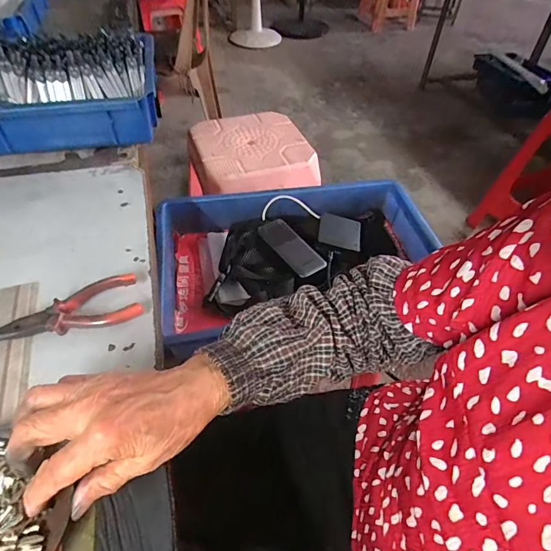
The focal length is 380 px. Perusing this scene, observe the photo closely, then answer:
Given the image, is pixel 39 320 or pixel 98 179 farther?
pixel 98 179

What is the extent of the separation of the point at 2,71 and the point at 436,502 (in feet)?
2.350

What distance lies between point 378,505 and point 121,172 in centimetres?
52.3

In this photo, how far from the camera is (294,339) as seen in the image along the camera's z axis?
1.048 feet

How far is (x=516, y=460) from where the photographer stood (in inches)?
8.48

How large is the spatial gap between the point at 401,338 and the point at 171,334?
10.96 inches

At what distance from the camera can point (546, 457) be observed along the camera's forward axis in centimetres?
20.6

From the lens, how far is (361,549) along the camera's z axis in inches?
13.30

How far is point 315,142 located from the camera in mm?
2014

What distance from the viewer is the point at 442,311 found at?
0.977ft

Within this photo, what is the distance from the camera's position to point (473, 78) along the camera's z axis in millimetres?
2417

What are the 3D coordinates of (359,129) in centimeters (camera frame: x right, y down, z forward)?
(50.1, -86.9, 226.7)

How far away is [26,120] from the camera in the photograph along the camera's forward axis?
534mm

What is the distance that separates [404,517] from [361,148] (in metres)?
2.161

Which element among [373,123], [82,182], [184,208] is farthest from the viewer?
[373,123]

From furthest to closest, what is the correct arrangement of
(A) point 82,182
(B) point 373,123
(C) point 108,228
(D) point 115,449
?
(B) point 373,123, (A) point 82,182, (C) point 108,228, (D) point 115,449

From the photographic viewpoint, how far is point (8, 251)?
1.429 ft

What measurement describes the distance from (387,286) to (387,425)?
161 mm

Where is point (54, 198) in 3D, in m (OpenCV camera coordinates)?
(-0.295, -0.102, 0.506)

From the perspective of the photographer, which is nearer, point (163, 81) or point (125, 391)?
point (125, 391)

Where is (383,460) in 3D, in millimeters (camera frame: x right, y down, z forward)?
(104, 178, 362)

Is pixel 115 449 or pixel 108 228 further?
pixel 108 228

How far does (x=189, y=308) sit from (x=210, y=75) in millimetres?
1465
